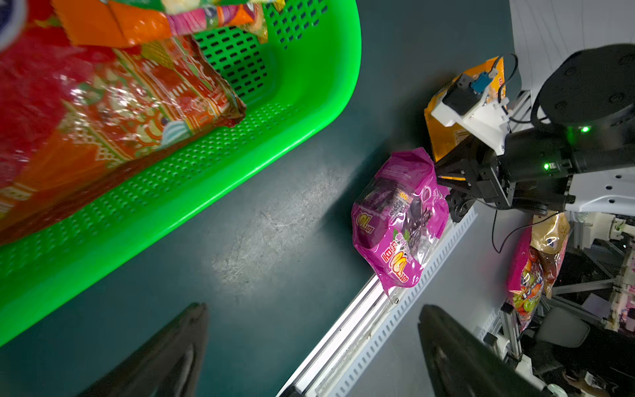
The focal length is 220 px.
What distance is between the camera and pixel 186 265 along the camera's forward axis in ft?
0.747

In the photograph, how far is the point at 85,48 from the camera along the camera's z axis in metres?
0.113

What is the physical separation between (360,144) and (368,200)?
0.076 metres

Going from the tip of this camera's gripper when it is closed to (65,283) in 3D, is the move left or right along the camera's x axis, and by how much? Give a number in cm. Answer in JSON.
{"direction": "left", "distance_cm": 12.9}

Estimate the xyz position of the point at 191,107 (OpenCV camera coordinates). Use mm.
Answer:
(-88, -58, 159)

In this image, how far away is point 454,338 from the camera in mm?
74

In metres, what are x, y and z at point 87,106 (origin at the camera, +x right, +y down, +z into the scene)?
(-0.120, -0.043, 0.117)

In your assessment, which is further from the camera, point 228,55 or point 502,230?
point 502,230

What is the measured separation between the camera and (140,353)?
0.223 ft

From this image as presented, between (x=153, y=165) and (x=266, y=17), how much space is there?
0.163m

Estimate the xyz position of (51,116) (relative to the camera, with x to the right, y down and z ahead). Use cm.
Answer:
(-12.8, -3.5, 10.7)

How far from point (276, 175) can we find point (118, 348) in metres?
0.216

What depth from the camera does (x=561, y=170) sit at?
234 millimetres

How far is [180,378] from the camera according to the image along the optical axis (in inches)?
3.20

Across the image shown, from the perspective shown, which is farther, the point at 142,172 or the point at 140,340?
the point at 140,340

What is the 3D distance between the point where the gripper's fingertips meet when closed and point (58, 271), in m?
0.135

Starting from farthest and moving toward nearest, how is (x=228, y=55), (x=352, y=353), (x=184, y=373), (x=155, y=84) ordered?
(x=352, y=353) → (x=228, y=55) → (x=155, y=84) → (x=184, y=373)

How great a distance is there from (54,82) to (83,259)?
0.275ft

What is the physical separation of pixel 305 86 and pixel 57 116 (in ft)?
0.541

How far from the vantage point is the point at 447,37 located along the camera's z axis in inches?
15.01

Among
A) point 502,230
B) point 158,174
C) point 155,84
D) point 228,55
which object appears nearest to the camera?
point 155,84

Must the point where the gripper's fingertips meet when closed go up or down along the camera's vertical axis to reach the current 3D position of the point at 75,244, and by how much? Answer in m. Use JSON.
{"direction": "up", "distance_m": 0.023}

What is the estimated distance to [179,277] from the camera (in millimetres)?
226

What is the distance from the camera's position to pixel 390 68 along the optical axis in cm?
32.6

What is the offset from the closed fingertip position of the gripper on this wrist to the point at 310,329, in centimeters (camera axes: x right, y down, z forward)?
(-0.6, 13.4, 22.7)

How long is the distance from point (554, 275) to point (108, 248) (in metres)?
0.996

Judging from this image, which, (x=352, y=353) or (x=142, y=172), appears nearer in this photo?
(x=142, y=172)
